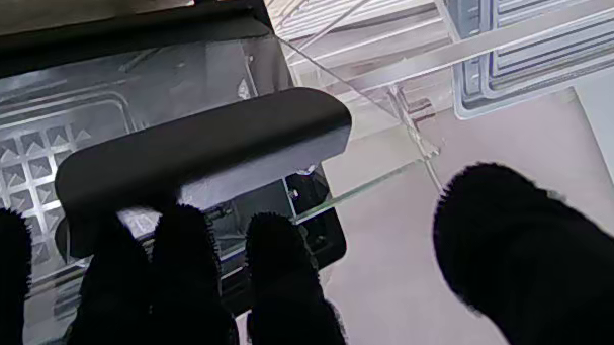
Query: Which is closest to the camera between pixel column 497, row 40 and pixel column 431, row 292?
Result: Pixel column 497, row 40
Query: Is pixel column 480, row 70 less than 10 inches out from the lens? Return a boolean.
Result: False
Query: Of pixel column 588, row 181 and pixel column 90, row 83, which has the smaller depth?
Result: Pixel column 90, row 83
